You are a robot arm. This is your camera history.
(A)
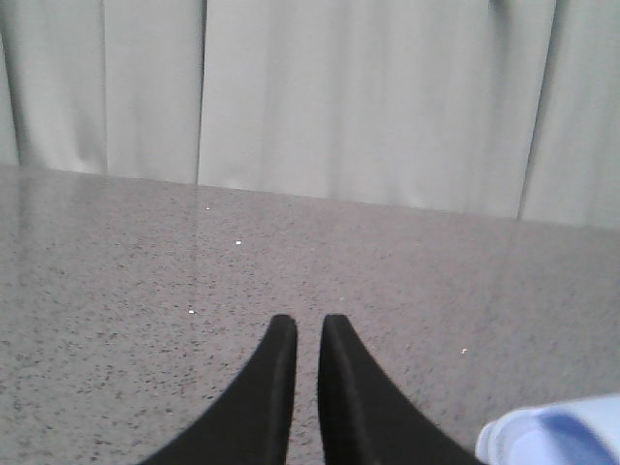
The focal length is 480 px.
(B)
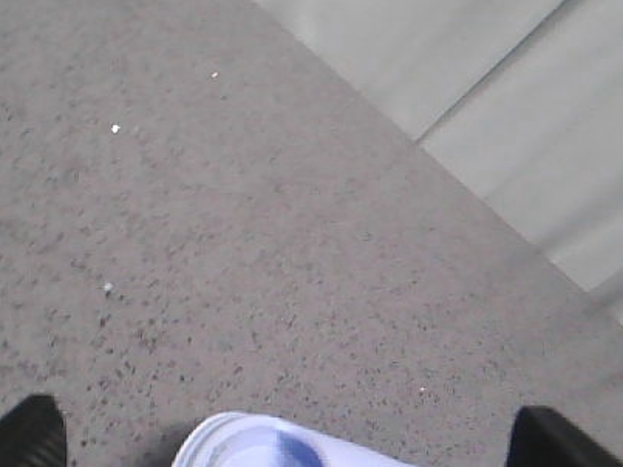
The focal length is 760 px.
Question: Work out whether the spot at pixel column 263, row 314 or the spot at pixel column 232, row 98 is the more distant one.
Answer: The more distant is the spot at pixel column 232, row 98.

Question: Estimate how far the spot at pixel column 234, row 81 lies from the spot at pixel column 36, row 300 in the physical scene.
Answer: Around 25.5 cm.

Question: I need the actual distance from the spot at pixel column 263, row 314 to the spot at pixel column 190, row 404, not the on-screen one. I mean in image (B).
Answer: Just about 7.6 cm.

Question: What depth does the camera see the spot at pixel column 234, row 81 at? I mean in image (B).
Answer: The spot at pixel column 234, row 81 sits about 47.7 cm away.

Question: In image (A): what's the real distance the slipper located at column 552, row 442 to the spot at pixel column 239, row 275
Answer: Straight line: 24.5 cm.

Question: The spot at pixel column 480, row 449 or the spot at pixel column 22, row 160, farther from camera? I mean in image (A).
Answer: The spot at pixel column 22, row 160 is more distant.

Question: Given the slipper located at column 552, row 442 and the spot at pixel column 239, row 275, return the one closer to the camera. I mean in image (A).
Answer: That would be the slipper located at column 552, row 442.

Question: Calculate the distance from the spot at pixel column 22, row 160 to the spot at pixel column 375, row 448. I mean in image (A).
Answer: It's about 70.2 cm.

